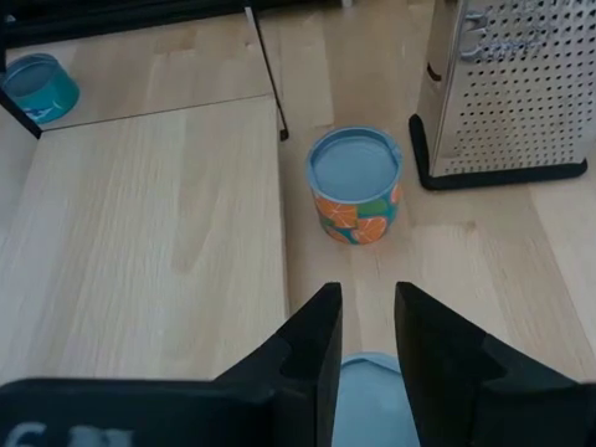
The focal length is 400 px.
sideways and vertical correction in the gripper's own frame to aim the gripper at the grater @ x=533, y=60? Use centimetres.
Right 10.6 cm; up 6.8 cm
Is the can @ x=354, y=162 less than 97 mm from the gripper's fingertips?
No
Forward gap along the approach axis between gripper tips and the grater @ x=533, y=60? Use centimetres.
15.2 cm
